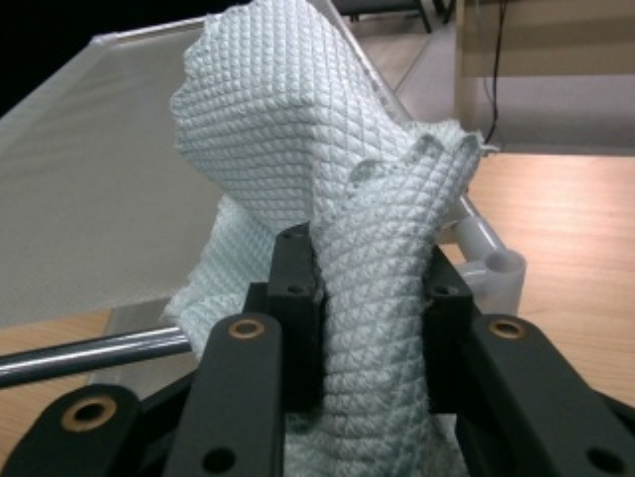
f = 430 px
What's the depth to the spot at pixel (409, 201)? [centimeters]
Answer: 8.2 centimeters
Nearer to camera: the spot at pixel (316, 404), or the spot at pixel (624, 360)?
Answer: the spot at pixel (316, 404)
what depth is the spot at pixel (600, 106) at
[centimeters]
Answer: 187.8 centimeters
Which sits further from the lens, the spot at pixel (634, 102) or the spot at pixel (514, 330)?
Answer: the spot at pixel (634, 102)
